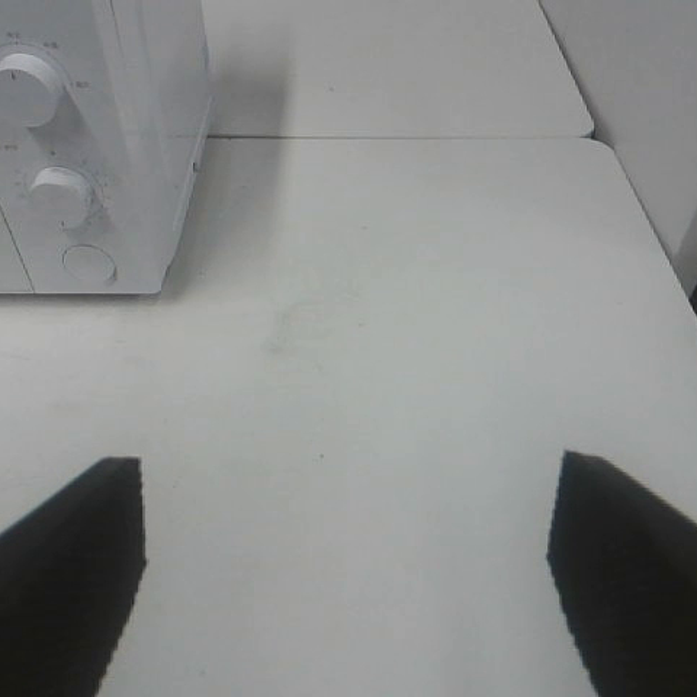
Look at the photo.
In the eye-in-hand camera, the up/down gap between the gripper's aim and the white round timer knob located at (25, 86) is 4.8 cm up.
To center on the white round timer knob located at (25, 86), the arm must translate left.
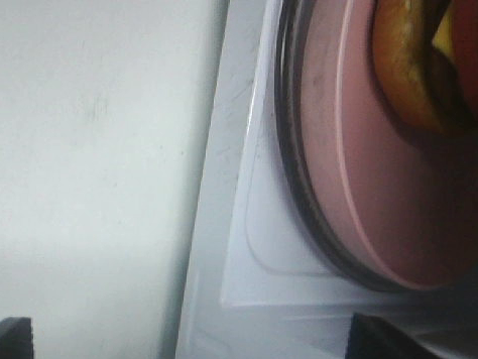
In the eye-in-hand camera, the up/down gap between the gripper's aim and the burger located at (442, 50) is 6.3 cm up.
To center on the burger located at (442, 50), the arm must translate right.
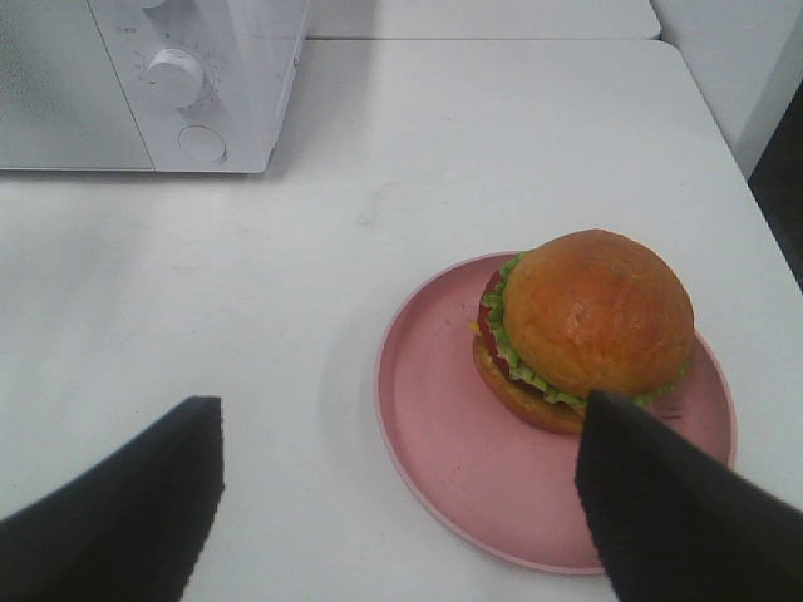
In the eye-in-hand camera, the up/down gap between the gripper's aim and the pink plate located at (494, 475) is 16.3 cm down.
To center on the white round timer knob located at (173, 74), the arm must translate left.
